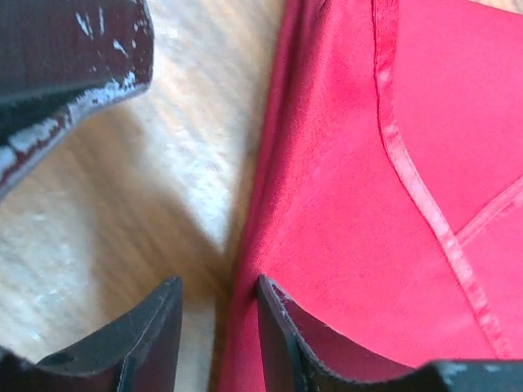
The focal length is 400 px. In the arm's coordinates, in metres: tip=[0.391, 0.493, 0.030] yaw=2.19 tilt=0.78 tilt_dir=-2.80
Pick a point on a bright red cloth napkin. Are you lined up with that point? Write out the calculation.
Bright red cloth napkin: at (393, 212)
Going straight down, the gripper lands at: (209, 271)
Gap right in the picture ≈ 0.081 m
Gap up in the picture ≈ 0.022 m
Picture right, in the arm's axes = (cos(yaw), sin(yaw)) = (cos(2.19), sin(2.19)) = (-0.580, 0.814)
Picture up, in the arm's axes = (-sin(yaw), cos(yaw)) = (-0.814, -0.580)
Move = gap right × picture right + gap up × picture up = 0.081 × (-0.580, 0.814) + 0.022 × (-0.814, -0.580) = (-0.065, 0.053) m
Goal = tip + move = (0.391, 0.493) + (-0.065, 0.053) = (0.326, 0.546) m
Distance to move = √((-0.065)² + 0.053²) = 0.084 m
Lined up (within 0.02 m)? 0.084 ≥ 0.02, so no
